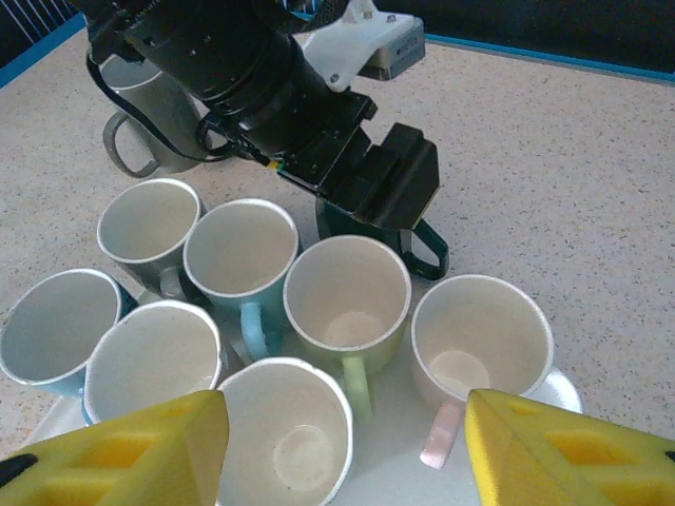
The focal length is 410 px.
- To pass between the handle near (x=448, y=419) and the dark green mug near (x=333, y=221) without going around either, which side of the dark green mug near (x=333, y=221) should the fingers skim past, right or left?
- Right
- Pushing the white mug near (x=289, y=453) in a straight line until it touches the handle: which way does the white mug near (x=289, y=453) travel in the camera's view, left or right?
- Right
